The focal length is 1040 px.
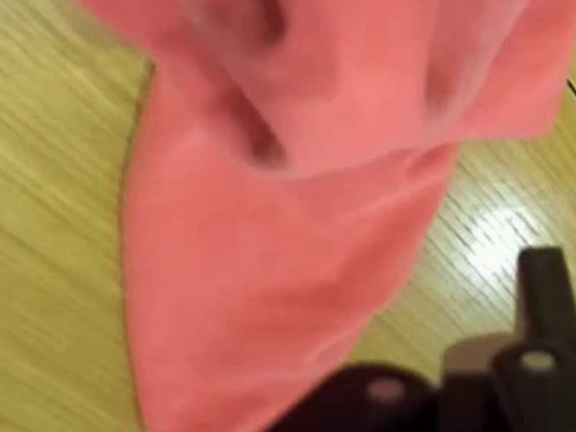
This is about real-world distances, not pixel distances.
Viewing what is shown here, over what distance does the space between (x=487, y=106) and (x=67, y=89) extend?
21.4 cm

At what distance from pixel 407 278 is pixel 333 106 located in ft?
0.856

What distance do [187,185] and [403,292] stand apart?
0.175 meters

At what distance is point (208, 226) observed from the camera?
1.892ft

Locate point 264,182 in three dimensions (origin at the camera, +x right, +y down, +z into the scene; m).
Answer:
(-0.011, -0.018, 0.562)

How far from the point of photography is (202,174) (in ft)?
1.819

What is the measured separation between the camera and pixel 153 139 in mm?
540

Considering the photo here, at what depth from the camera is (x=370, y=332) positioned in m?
0.676

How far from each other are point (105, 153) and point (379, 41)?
201 mm

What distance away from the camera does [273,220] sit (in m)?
0.581

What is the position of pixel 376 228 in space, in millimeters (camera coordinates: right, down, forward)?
(51, 7, 597)

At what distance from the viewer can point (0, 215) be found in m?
0.564

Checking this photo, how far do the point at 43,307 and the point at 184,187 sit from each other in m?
0.115

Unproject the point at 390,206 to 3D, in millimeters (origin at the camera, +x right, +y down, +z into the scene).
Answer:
(59, -5, 590)

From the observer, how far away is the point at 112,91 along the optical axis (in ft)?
1.749

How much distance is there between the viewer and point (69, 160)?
0.552 metres

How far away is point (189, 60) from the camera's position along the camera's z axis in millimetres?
469

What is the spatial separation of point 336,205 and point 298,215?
23mm
